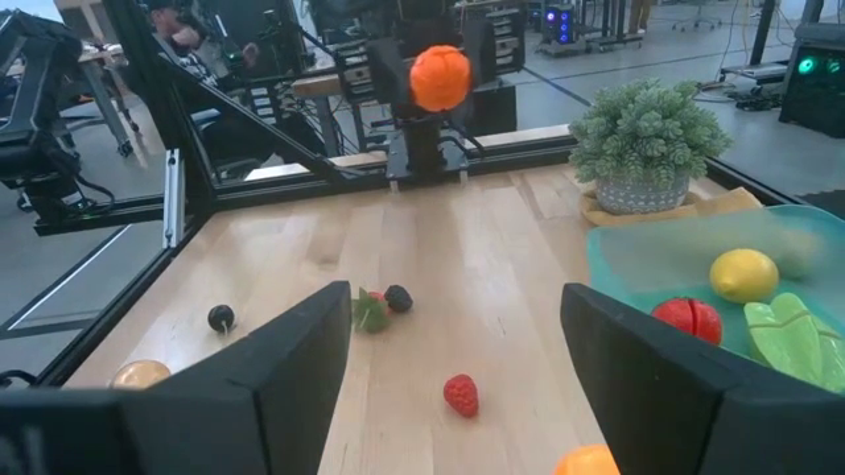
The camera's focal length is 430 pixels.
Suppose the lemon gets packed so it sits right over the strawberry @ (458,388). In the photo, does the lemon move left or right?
left
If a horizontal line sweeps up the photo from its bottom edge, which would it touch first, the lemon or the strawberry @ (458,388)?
the strawberry
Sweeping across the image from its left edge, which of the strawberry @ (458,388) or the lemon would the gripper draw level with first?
the strawberry
